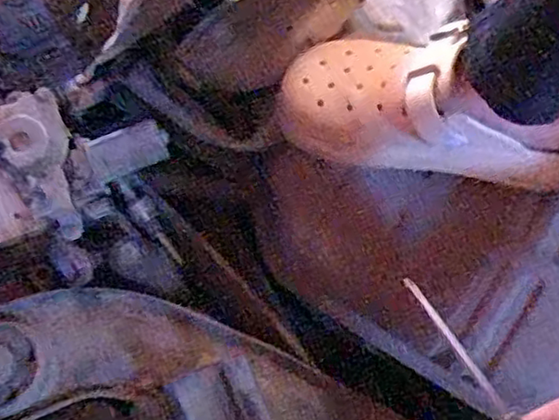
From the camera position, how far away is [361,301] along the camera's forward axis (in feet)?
1.890

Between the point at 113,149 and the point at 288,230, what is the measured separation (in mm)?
173

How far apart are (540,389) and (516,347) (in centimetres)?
3.5

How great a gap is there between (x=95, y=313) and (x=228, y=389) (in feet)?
0.482

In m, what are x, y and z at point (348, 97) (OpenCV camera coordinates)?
(0.053, -0.087, 0.491)

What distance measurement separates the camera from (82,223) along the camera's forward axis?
0.576m

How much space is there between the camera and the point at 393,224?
54.8 cm

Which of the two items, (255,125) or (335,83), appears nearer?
(335,83)

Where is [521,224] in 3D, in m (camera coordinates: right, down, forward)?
(0.192, 0.011, 0.498)

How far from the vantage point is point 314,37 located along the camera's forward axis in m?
0.579

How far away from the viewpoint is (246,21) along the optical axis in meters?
0.623

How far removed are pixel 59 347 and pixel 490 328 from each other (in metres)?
0.365

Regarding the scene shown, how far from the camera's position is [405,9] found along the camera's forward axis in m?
0.656

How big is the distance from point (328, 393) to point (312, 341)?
50 millimetres

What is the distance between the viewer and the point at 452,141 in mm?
466

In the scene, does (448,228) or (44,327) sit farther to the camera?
(44,327)

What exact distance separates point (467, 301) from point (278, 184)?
197 millimetres

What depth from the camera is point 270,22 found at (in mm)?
610

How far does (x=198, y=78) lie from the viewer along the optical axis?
0.613 m

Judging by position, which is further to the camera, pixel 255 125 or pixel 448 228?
pixel 255 125

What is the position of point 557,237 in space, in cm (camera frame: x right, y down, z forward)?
(21.7, 2.1, 48.9)
